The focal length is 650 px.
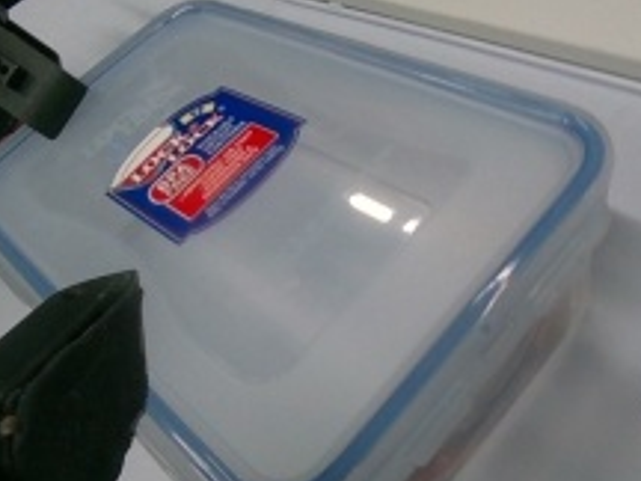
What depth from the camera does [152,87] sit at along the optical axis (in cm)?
22.6

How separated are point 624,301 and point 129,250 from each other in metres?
0.147

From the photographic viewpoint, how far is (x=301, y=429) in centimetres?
12.9

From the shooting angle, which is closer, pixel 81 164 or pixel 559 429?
pixel 559 429

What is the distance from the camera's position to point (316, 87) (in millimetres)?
196

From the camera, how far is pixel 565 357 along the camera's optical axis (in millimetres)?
189

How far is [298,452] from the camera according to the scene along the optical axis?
12.6cm

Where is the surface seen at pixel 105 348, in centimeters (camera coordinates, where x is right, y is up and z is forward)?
(-2.7, -1.4, 8.1)

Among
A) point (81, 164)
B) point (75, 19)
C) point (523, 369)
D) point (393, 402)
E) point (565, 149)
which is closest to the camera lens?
point (393, 402)

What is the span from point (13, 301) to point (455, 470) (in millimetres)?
215

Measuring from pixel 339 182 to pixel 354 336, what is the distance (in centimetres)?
4.7

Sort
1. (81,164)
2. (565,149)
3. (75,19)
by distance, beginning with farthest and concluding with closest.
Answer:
(75,19), (81,164), (565,149)

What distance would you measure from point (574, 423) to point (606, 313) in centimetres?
3.7

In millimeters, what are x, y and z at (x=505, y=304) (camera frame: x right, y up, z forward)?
(39, -14, 135)

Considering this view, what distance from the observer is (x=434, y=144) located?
0.546 ft

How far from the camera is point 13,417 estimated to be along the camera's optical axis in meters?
0.063

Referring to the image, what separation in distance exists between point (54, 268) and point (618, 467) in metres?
0.164

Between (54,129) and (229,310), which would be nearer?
(229,310)

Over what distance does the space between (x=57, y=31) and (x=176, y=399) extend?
0.385 meters

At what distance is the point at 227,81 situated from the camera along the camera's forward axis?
214 mm

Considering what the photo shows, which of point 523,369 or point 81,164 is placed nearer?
point 523,369

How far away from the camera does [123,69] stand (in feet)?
0.793

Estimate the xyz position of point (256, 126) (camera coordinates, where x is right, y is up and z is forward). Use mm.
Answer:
(-18, 33, 192)
